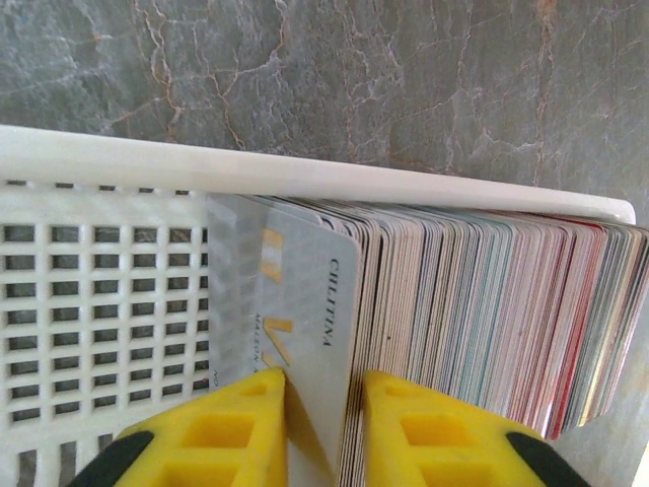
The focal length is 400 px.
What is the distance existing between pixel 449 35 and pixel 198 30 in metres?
0.094

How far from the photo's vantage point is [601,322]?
14.8cm

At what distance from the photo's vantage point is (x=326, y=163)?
0.298 feet

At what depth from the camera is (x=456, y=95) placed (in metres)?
0.158

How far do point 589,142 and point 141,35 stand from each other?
22.1 cm

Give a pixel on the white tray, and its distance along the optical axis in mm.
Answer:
[112, 168], 70 mm

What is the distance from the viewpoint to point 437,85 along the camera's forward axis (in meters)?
0.152

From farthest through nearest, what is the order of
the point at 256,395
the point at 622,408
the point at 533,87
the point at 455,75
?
the point at 622,408
the point at 533,87
the point at 455,75
the point at 256,395

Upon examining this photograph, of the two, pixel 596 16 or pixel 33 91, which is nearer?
pixel 33 91

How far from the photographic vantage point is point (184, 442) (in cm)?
6.3

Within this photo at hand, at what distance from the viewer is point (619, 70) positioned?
0.209m

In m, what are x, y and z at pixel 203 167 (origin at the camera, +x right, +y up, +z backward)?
(-0.024, 0.014, -0.077)

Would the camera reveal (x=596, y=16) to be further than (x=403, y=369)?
Yes

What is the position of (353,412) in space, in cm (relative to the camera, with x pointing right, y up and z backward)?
(0.6, -3.8, -8.8)

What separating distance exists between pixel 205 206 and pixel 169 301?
0.103 ft

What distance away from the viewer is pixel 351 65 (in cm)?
13.2

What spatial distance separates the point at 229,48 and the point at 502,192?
0.302 feet

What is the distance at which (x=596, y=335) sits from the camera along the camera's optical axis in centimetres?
14.8
